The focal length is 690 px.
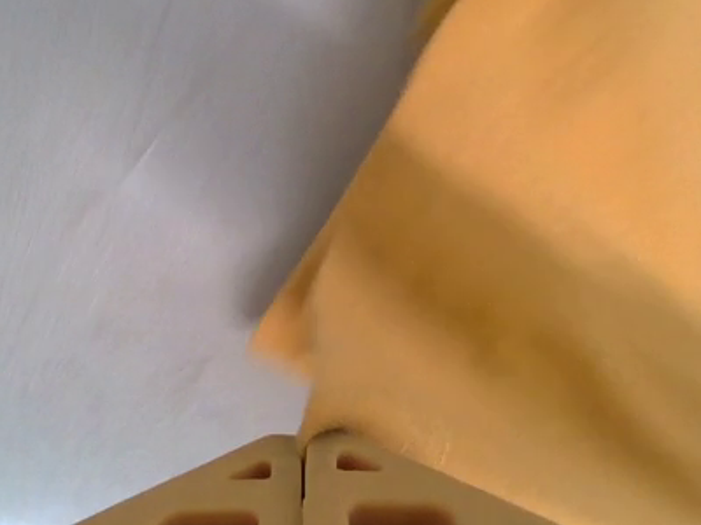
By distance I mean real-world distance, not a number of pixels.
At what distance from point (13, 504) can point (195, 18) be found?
0.424 ft

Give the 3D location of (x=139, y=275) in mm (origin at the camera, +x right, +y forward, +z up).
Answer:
(-54, 170, -3)

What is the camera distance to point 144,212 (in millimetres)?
168

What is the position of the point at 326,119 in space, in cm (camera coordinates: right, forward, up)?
(-0.7, 18.9, 4.0)

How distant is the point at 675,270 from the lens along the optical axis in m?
0.221

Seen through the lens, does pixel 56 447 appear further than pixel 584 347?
No

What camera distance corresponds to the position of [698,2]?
0.655 feet

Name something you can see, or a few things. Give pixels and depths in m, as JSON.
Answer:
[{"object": "t-shirt", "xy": [617, 237], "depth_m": 0.214}]

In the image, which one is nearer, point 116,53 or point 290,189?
point 116,53

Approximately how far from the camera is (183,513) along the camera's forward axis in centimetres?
7.3

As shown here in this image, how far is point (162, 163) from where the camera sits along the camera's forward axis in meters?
0.168

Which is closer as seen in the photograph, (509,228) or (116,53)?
(116,53)

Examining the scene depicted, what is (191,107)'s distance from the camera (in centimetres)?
16.9

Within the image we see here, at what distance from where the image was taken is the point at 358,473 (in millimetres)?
81

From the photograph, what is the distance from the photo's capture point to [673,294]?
223 mm

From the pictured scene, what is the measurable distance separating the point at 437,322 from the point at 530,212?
0.044 m
